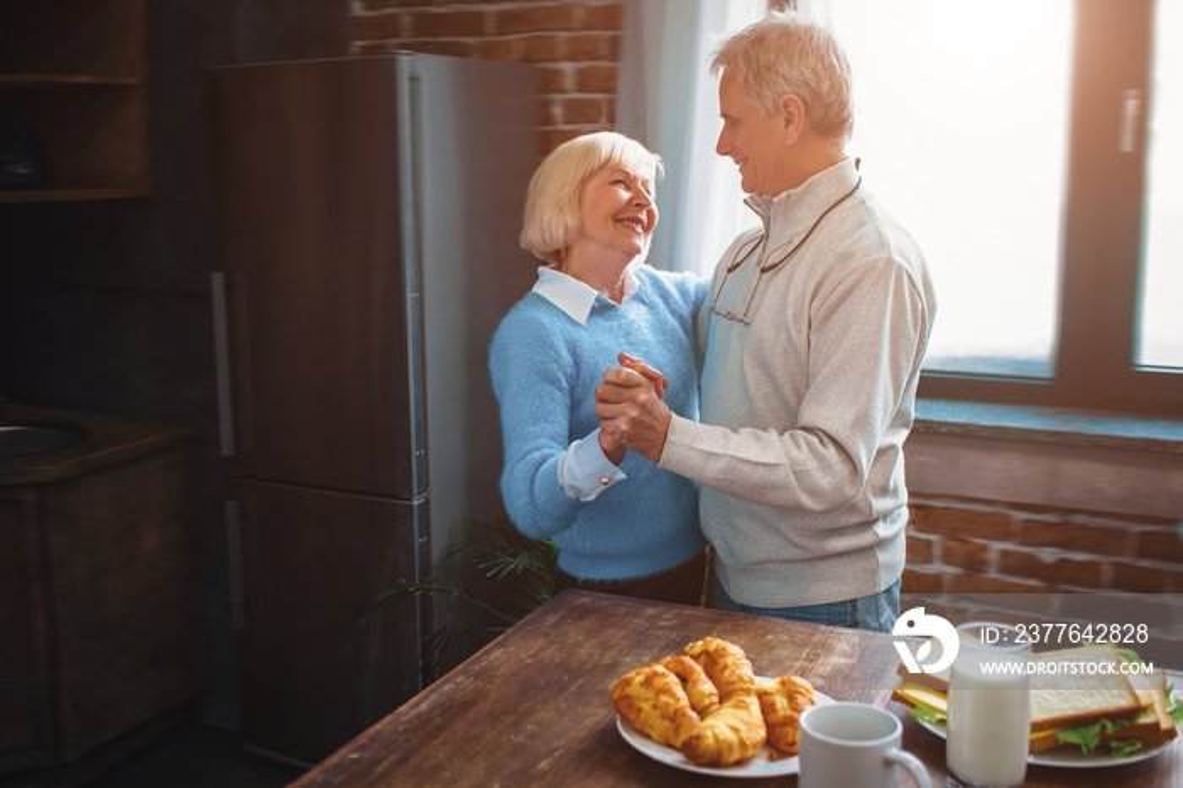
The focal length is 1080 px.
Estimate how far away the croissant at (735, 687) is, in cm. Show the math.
Endpoints: (722, 639), (718, 768)
True span ≈ 12.8 cm
Span in the image = √((722 − 718)² + (768 − 639)²) = 129 px
Depth = focal length × true span / span in the image = 1080 × 12.8 / 129 = 107.2 cm
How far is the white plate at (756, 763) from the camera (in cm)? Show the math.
Endpoints: (616, 728), (834, 700)
True span ≈ 21.5 cm
Span in the image = √((834 − 616)² + (728 − 700)²) = 220 px
Depth = focal length × true span / span in the image = 1080 × 21.5 / 220 = 105.5 cm
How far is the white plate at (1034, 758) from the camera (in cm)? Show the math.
Endpoints: (925, 730), (1182, 735)
True span ≈ 25.4 cm
Span in the image = √((1182 − 925)² + (735 − 730)²) = 257 px
Depth = focal length × true span / span in the image = 1080 × 25.4 / 257 = 106.7 cm
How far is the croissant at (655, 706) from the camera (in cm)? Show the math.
Endpoints: (620, 678), (693, 729)
True span ≈ 9.3 cm
Span in the image = √((693 − 620)² + (729 − 678)²) = 89 px
Depth = focal length × true span / span in the image = 1080 × 9.3 / 89 = 112.9 cm
